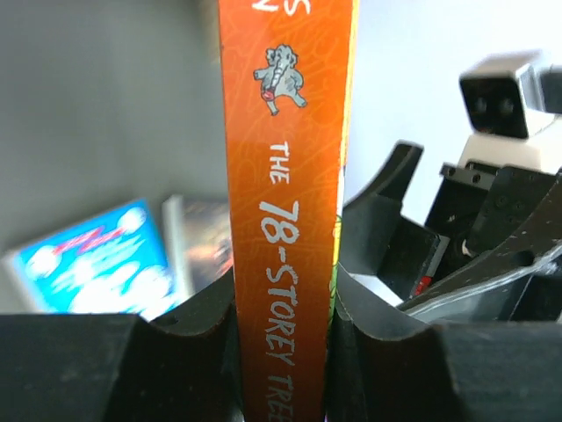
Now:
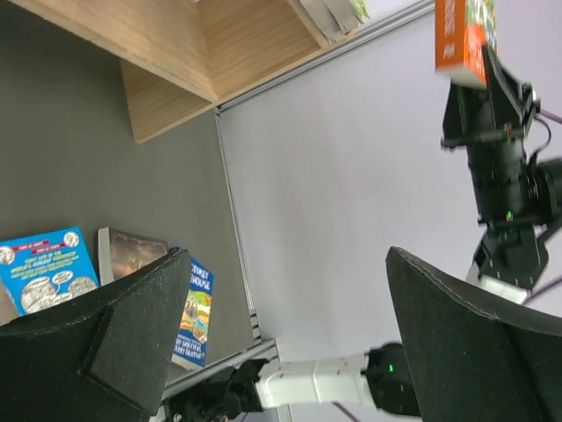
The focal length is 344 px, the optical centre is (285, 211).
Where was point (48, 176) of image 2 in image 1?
[97, 128]
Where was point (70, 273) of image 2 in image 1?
[134, 266]
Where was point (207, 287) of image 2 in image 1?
hidden
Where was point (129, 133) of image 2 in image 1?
[206, 46]
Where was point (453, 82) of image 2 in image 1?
out of view
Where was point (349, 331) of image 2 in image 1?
hidden
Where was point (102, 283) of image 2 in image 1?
[176, 271]
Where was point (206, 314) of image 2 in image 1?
hidden
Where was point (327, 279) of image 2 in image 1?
hidden
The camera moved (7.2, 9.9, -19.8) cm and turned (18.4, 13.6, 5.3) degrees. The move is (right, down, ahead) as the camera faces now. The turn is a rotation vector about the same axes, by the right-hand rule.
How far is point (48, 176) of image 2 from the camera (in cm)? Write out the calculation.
Match in image 1: (97, 128)
Lens distortion: small
Corrected for the turn = (97, 128) rotated by (-18.4, -13.6, -5.3) degrees = (-25, 260)
Parallax in y = 260 - 176 = 84 px
Pixels from centre = 260 - 211 = 49 px
Depth = (focal length * move down - pixels from centre * move ahead) / parallax = (344 * 9.9 - 49 * (-19.8)) / 84 = (3405.6 - (-970.2)) / 84 = 4375.8 / 84 = 52.1 cm
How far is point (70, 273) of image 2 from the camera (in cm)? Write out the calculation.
Match in image 1: (134, 266)
Lens distortion: small
Corrected for the turn = (134, 266) rotated by (-18.4, -13.6, -5.3) degrees = (6, 434)
Parallax in y = 434 - 273 = 161 px
Pixels from centre = 434 - 211 = 223 px
Depth = (focal length * move down - pixels from centre * move ahead) / parallax = (344 * 9.9 - 223 * (-19.8)) / 161 = (3405.6 - (-4415.4)) / 161 = 7821 / 161 = 48.6 cm
